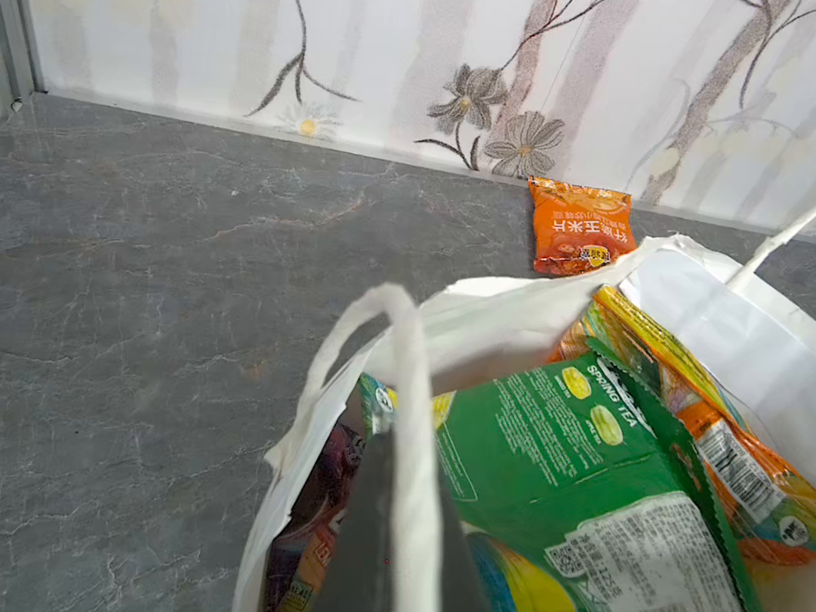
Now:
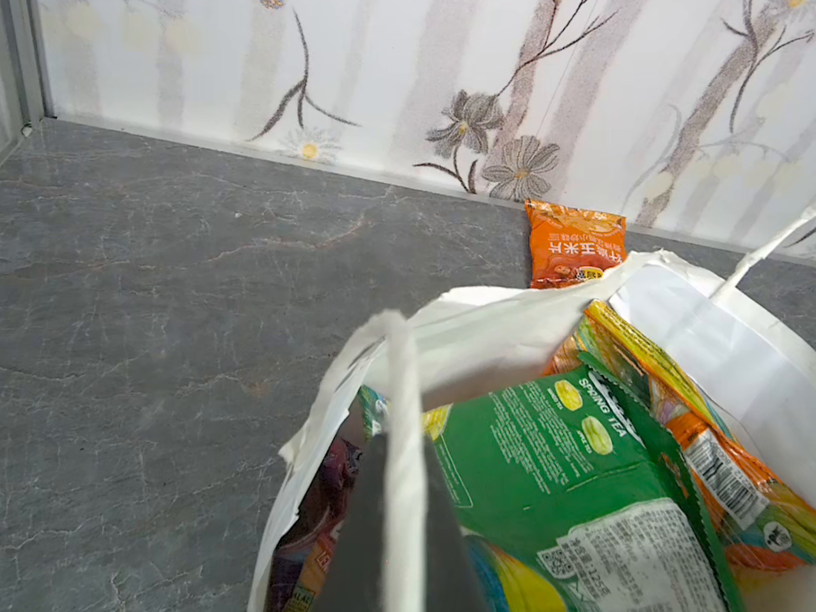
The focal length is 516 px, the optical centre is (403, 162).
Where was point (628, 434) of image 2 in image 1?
[639, 424]
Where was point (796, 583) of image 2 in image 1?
[812, 579]
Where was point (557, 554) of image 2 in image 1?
[565, 551]
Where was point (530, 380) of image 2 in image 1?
[536, 367]
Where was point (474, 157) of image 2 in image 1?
[476, 134]
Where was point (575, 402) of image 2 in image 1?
[583, 390]
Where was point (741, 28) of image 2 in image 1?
out of view
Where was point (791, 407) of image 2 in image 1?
[809, 397]
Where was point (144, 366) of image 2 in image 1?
[140, 347]
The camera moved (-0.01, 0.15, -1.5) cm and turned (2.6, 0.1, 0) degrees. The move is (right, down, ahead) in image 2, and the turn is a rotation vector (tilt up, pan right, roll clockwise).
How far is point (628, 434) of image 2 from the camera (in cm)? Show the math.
In image 1: (639, 424)
Lens distortion: small, but non-square pixels can throw off triangulation
Depth by eye ≈ 23.7 cm
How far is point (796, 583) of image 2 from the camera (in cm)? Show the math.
In image 1: (812, 579)
Lens distortion: small, but non-square pixels can throw off triangulation
Depth by eye ≈ 21.4 cm
